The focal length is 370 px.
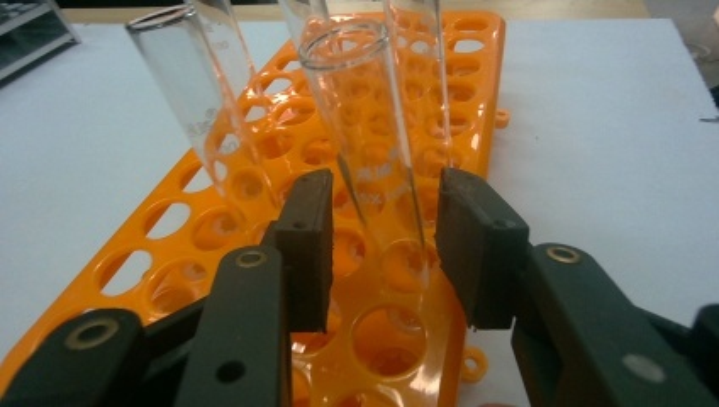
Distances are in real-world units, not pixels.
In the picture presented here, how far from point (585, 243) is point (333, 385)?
0.13 metres

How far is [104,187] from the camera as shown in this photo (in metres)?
0.23

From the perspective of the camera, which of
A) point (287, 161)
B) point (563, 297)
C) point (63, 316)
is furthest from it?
point (287, 161)

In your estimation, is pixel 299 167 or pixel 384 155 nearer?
pixel 384 155

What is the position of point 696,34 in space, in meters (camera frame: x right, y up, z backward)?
(1.330, 0.668, -1.443)

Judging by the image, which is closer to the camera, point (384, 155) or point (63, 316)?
point (384, 155)

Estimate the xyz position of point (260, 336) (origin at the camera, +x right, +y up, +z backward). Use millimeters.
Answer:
(-14, -20, -54)

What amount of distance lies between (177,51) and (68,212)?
197 millimetres

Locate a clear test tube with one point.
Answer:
(365,128)

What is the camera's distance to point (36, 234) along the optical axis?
8.30 inches

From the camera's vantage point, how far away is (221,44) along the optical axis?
0.465 feet

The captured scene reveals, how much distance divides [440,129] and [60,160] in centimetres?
27.3

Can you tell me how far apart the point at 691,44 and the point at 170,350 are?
1970mm

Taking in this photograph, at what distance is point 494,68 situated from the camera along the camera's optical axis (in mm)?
175

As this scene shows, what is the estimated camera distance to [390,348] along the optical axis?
3.81 inches

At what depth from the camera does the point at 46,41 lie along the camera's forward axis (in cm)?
38.0

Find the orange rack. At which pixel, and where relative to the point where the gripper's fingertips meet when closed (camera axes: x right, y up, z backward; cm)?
[168,236], offset (-7.7, -0.3, -2.0)

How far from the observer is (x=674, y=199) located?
6.73 inches

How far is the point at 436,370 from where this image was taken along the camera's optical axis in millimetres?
89
